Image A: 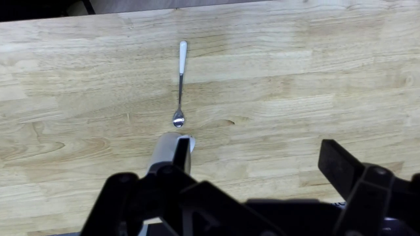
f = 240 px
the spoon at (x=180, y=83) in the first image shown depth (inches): 18.9
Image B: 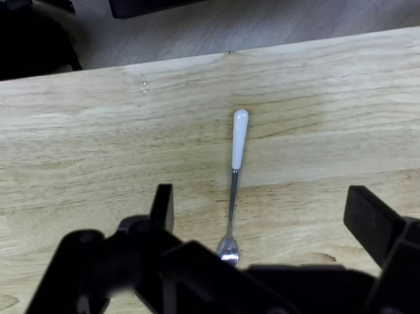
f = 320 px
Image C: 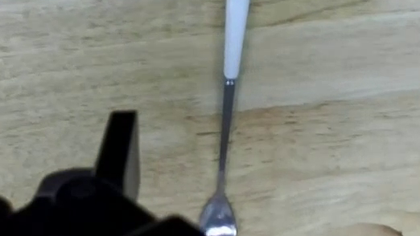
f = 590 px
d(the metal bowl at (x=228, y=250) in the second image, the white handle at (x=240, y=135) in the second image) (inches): 5.0
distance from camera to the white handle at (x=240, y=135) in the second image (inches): 12.4
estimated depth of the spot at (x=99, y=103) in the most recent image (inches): 14.1
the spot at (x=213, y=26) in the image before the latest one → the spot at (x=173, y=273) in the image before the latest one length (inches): 37.7
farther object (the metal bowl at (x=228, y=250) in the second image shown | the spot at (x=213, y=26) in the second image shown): spot at (x=213, y=26) in the second image shown
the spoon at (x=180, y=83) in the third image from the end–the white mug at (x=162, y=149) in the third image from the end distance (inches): 5.4
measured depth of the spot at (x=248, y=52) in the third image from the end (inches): 18.3
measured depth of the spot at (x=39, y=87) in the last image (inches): 13.9
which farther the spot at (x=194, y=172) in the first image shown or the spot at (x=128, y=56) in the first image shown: spot at (x=194, y=172) in the first image shown
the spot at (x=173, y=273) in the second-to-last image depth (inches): 3.6
